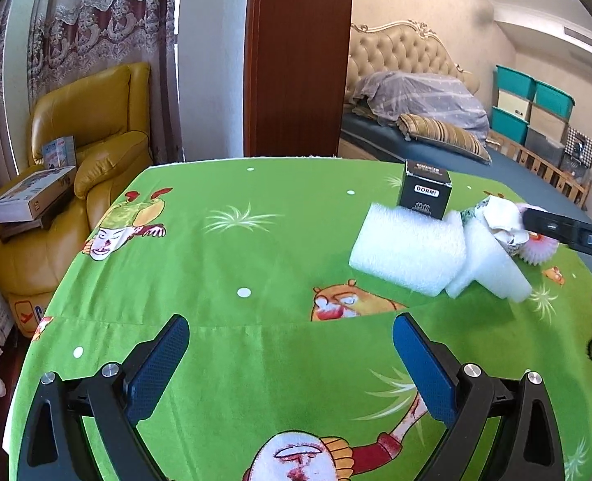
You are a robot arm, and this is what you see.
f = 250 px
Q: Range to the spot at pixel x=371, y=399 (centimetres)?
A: 12.5 centimetres
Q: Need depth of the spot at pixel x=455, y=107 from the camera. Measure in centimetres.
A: 144.1 centimetres
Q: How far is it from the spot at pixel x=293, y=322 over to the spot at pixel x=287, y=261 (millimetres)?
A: 63 millimetres
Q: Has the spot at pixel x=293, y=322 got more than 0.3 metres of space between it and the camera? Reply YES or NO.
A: NO
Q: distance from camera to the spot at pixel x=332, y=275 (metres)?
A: 0.207 metres
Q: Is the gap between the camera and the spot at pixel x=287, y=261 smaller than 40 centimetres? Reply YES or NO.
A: YES
